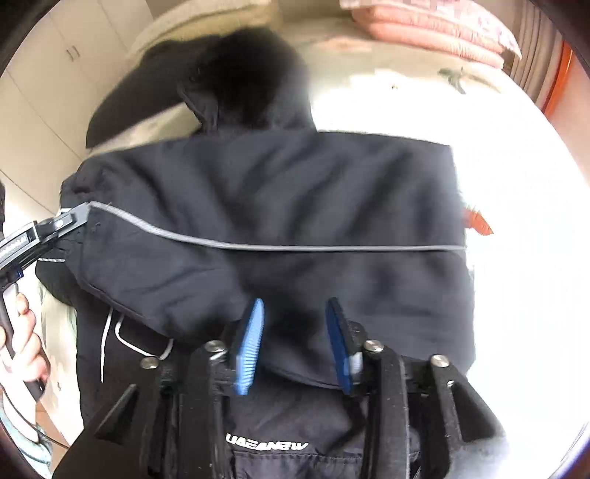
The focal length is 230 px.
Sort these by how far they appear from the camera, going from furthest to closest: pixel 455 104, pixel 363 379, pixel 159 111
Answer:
1. pixel 159 111
2. pixel 455 104
3. pixel 363 379

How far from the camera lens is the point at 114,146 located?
0.496 metres

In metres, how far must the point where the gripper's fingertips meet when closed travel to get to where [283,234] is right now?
0.057

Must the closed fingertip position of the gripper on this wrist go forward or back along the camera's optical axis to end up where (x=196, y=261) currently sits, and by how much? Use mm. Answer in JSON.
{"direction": "forward", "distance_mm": 33}

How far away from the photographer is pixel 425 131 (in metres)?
0.289

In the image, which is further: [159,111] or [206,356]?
[159,111]

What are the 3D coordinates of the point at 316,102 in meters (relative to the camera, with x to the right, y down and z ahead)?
(0.042, -0.264, 0.357)

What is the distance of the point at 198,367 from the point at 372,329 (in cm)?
11.0

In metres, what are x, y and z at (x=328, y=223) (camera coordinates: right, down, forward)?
(0.025, -0.016, 0.163)

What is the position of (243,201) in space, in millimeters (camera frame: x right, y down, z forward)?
(-40, -35, 173)

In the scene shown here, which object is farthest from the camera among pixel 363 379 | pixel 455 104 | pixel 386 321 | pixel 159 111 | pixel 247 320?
pixel 159 111

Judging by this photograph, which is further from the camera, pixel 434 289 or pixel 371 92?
pixel 371 92

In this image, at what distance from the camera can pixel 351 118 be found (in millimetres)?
322

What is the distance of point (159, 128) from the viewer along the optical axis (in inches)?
17.54

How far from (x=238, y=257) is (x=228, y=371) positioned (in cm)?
10.6

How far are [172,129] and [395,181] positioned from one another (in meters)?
0.497

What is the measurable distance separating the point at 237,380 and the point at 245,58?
47.5 cm

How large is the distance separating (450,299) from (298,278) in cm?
11.5

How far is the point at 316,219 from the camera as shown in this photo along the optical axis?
164 mm

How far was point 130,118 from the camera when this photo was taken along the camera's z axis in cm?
49.7

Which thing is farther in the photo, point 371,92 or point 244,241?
point 371,92

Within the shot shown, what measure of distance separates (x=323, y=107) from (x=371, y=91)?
12.0 centimetres

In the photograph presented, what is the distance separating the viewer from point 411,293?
0.458 ft

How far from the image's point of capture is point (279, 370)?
12.4cm

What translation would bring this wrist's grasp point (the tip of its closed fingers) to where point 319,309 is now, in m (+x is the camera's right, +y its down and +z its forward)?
(0.015, 0.005, 0.012)

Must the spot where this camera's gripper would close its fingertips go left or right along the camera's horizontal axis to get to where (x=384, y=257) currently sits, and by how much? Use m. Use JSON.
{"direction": "right", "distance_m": 0.063}

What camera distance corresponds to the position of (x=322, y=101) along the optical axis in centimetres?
35.8
